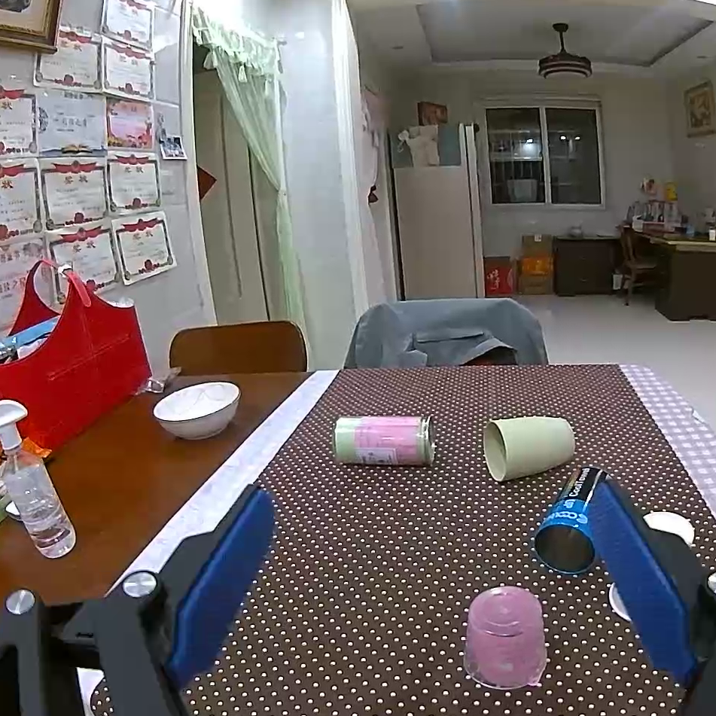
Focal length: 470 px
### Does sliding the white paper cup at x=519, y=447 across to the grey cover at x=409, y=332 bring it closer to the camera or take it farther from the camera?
farther

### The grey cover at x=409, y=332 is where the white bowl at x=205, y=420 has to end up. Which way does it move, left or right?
right

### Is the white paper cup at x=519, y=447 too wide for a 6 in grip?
nope

